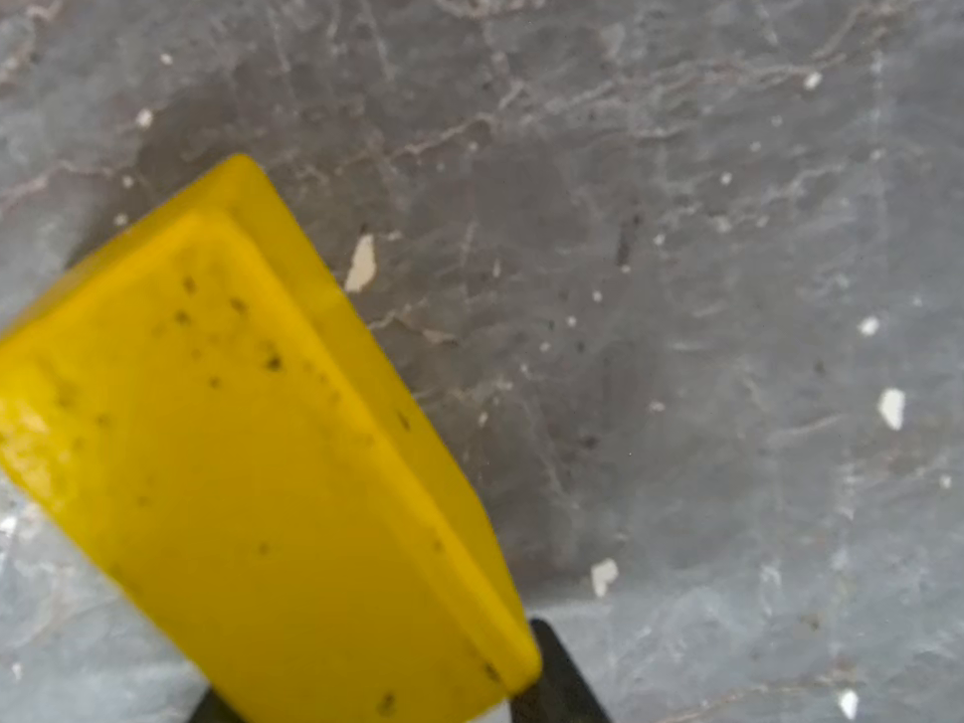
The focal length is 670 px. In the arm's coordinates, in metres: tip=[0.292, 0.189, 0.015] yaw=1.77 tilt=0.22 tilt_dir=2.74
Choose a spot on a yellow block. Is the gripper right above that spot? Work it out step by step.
Yellow block: pixel (274, 561)
Where the gripper would land: (413, 611)
Gap right in the picture: about -0.017 m
Gap up in the picture: about 0.033 m
Picture right, in the arm's axes = (cos(yaw), sin(yaw)) = (cos(1.77), sin(1.77)) = (-0.198, 0.980)
Picture up, in the arm's axes = (-sin(yaw), cos(yaw)) = (-0.980, -0.198)
Move = gap right * picture right + gap up * picture up = -0.017 * (-0.198, 0.980) + 0.033 * (-0.980, -0.198) = (-0.029, -0.023) m
New position = tip + move = (0.292, 0.189) + (-0.029, -0.023) = (0.263, 0.166) m
Distance to move = sqrt((-0.029)^2 + (-0.023)^2) = 0.037 m
Lined up (within 0.02 m)? 0.037 >= 0.02, so no
